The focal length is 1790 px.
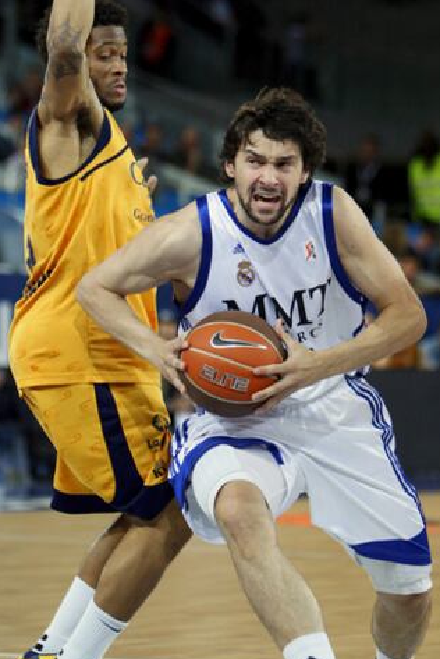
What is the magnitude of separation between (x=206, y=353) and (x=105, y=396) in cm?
68

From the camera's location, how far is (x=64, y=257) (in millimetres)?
5687

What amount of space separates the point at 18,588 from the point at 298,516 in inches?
197

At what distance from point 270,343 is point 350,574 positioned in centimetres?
496

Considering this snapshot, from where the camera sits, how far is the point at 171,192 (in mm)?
18366

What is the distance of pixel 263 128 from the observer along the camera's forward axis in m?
5.26

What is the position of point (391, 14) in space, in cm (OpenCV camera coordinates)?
(283, -518, 2932)

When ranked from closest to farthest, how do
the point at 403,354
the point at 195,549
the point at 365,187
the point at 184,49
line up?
the point at 195,549 → the point at 403,354 → the point at 365,187 → the point at 184,49

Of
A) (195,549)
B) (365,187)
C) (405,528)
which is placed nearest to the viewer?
(405,528)

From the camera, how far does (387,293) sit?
5.29 m

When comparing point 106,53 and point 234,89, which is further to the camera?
point 234,89

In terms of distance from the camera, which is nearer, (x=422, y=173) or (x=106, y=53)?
(x=106, y=53)

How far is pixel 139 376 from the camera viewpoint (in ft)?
18.8

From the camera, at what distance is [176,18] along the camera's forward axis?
25062 millimetres

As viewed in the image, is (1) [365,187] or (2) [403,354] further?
(1) [365,187]

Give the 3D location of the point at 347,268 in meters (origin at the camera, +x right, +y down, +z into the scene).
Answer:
(0.38, -0.18, 5.32)

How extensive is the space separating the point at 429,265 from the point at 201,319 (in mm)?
14694

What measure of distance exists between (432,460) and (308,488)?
37.9 feet

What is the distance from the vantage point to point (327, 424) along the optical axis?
5.28 m

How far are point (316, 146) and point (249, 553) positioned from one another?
1.26 metres

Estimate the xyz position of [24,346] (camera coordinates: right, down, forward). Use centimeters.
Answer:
(-63, 5, 573)

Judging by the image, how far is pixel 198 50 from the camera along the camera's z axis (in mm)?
25305

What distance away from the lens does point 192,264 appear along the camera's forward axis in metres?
5.31
